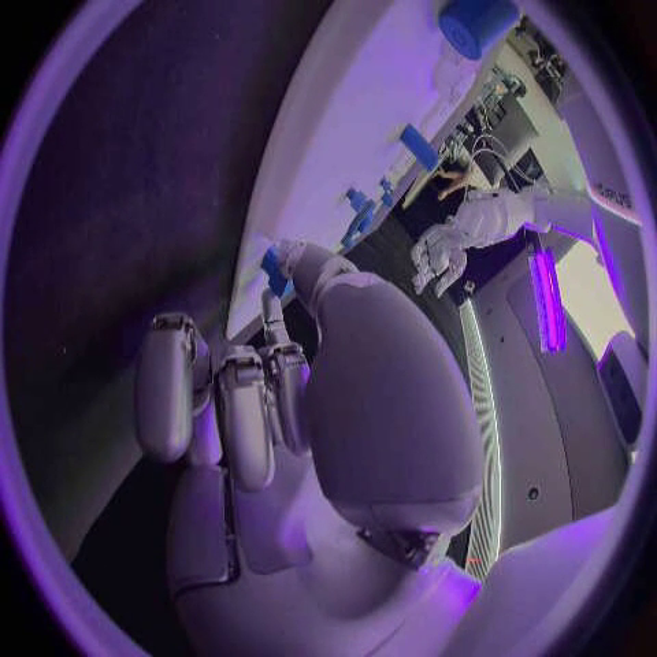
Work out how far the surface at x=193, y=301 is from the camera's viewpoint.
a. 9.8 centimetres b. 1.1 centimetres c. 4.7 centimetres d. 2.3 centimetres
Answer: a
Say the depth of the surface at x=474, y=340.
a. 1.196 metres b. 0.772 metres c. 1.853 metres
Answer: c
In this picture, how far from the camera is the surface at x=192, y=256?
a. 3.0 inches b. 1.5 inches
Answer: a
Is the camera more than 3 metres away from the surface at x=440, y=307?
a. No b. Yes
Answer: a
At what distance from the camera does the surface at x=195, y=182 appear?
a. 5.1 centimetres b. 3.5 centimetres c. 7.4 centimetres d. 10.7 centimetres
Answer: a
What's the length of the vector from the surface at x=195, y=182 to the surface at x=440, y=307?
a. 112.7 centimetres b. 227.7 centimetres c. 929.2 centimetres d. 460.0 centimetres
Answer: b
